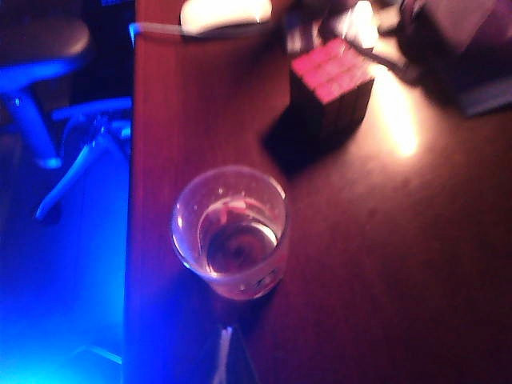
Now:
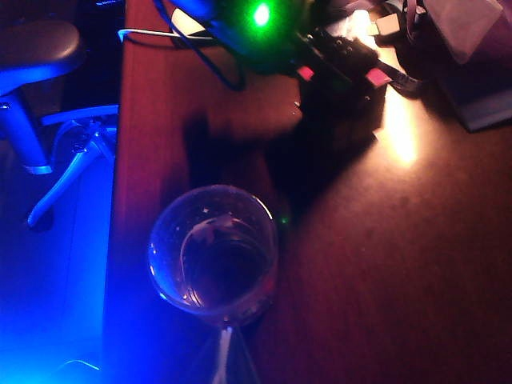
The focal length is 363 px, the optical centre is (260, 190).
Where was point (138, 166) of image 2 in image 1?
[154, 153]
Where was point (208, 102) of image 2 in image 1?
[218, 93]
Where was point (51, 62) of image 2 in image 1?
[62, 57]
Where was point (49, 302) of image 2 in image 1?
[58, 293]
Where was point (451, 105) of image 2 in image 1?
[449, 92]
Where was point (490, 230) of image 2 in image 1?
[486, 208]
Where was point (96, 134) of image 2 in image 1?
[102, 129]
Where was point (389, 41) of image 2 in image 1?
[390, 30]
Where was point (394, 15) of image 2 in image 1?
[394, 6]
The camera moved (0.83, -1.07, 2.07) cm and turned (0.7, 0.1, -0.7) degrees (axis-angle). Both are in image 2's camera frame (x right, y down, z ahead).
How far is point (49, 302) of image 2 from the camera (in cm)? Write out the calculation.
In image 1: (58, 293)
Lens distortion: small
With the camera's turn undone = (58, 293) rotated by (-0.7, -0.1, 0.7) degrees = (55, 295)
Parallax in y = 295 - 302 = -7 px, too small to triangulate
Estimated depth ≈ 108.0 cm
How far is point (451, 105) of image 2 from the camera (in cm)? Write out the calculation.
In image 1: (449, 92)
Lens distortion: small
With the camera's turn undone = (449, 92) rotated by (-0.7, -0.1, 0.7) degrees = (449, 99)
Parallax in y = 99 - 105 = -6 px, too small to triangulate
Estimated depth ≈ 36.5 cm
